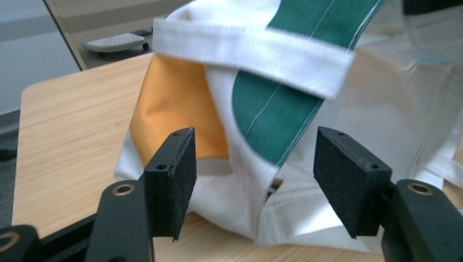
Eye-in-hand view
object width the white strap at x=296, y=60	0.9 inches
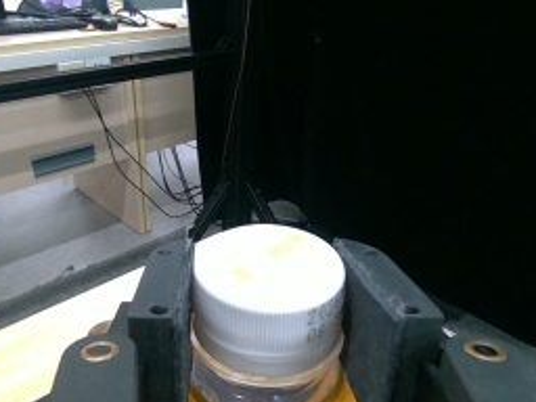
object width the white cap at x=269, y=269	1.1 inches
